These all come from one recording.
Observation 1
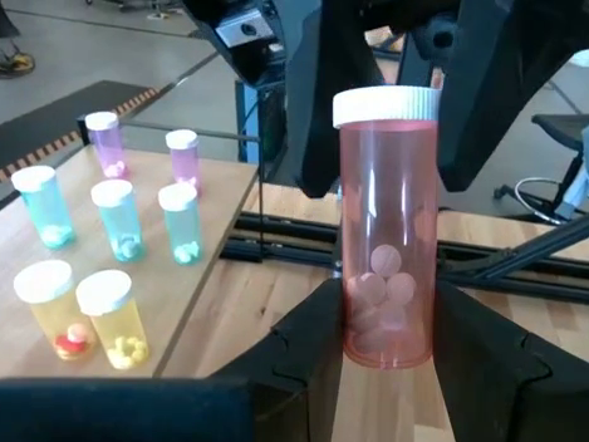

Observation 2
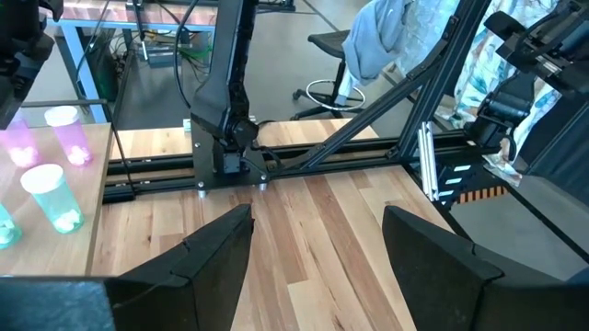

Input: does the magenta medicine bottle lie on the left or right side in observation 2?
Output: left
